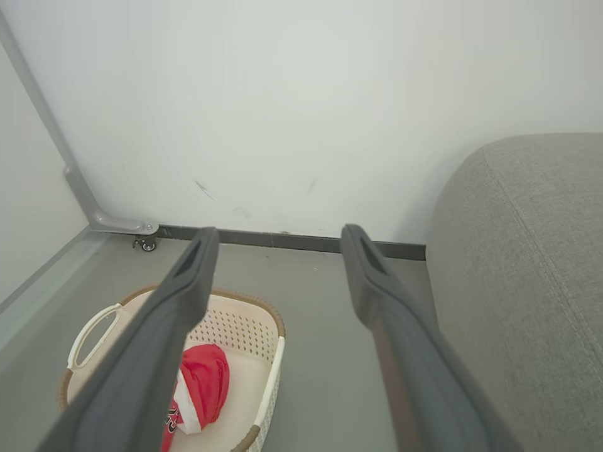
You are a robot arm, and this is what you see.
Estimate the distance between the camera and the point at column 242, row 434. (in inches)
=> Looks like 18.0 inches.
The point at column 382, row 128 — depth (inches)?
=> Around 21.7 inches.
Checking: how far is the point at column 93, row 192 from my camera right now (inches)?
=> 30.5 inches, roughly.
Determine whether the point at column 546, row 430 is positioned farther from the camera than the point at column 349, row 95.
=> No.
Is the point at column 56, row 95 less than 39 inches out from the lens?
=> Yes.
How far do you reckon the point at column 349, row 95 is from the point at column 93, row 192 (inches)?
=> About 27.5 inches, straight-line.
